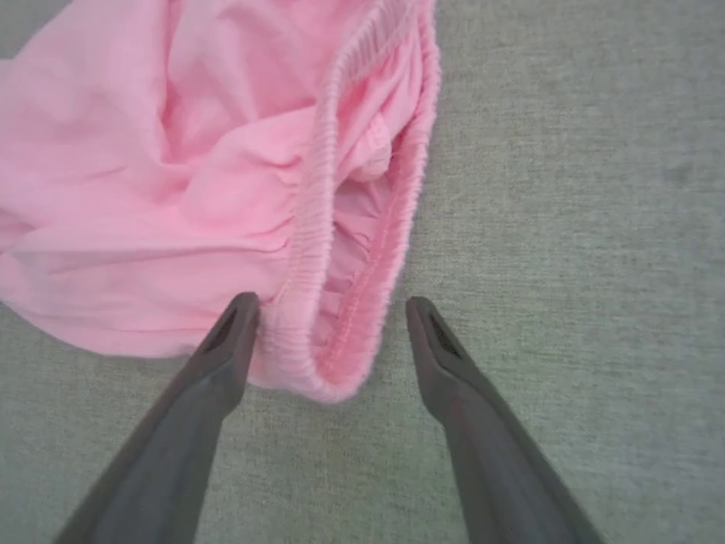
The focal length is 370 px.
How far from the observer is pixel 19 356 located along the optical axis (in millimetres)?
153

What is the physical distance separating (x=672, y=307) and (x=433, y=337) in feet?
0.24

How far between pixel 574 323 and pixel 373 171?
74mm

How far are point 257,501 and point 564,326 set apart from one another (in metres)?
0.12

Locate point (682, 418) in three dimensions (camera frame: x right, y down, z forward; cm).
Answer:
(8.6, 4.0, 10.8)

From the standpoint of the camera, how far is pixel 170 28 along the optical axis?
0.12m

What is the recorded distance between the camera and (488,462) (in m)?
0.07

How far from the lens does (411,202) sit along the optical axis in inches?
4.81

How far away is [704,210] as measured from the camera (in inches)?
4.55

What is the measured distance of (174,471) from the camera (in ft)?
0.19

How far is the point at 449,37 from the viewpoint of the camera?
14.1cm

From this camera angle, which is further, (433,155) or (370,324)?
(433,155)

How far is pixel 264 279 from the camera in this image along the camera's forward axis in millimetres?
113

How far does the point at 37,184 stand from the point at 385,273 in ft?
0.43

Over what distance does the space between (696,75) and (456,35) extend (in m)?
0.08

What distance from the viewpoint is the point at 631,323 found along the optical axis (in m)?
0.11

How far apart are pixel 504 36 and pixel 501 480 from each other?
0.14 metres

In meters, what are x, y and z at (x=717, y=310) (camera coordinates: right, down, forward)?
(0.097, 0.011, 0.111)

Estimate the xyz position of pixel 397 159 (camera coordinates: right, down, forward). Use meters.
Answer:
(0.011, -0.038, 0.127)
